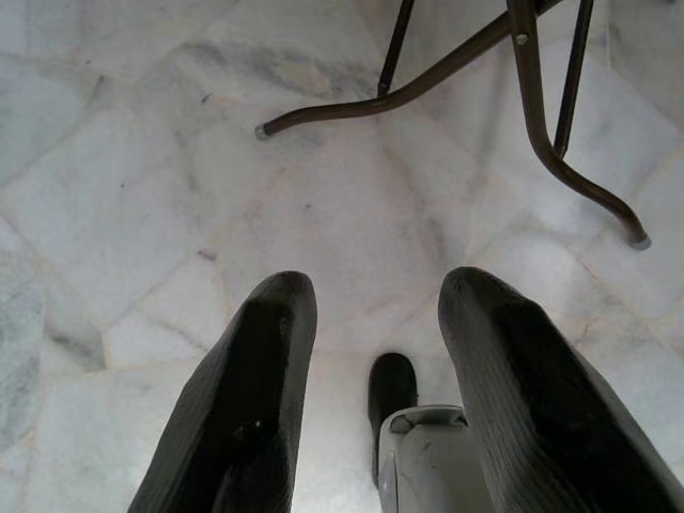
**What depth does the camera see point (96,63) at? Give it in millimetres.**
754 millimetres

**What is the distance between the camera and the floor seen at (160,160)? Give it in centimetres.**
70.7 centimetres

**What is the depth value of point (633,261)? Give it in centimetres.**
66.8 centimetres

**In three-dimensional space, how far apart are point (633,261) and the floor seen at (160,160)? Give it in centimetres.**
76.3 centimetres

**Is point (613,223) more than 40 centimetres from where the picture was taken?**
Yes

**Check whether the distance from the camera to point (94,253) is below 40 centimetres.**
No

